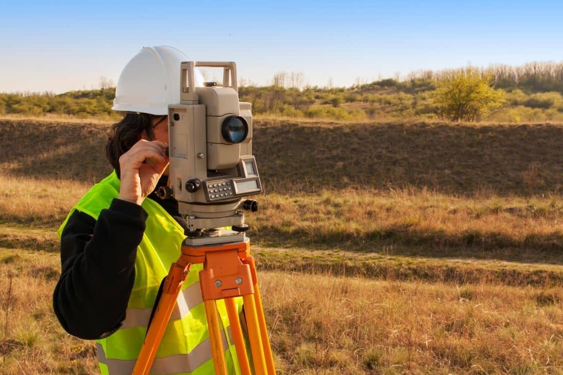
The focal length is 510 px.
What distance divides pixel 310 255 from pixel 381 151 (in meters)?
10.8

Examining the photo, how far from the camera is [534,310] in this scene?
15.1ft

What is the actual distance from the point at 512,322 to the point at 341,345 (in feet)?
4.91

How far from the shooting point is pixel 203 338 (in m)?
1.70

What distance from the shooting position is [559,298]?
585 centimetres

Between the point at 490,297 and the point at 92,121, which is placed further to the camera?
the point at 92,121

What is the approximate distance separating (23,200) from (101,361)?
1180 cm

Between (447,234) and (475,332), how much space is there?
6336mm

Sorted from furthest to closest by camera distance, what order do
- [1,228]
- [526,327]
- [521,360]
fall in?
[1,228]
[526,327]
[521,360]

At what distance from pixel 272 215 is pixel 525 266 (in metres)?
5.25

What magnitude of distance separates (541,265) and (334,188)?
8755 millimetres

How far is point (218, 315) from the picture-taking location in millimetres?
1710

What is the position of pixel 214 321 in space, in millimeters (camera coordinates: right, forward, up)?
(-198, 1516, -396)

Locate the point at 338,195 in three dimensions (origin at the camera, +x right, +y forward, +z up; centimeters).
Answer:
(166, 1510, -24)

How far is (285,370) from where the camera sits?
3439 mm

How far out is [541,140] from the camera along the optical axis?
61.4ft

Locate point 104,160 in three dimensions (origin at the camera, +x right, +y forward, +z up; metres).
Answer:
(-7.55, 21.81, 1.15)

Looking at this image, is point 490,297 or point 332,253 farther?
point 332,253

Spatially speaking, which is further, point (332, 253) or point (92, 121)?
point (92, 121)

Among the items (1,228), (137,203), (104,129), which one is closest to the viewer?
(137,203)

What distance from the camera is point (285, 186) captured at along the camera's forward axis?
16708 mm

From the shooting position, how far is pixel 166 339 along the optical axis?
1619 mm

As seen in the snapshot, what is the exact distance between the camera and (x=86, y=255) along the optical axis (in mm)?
1293
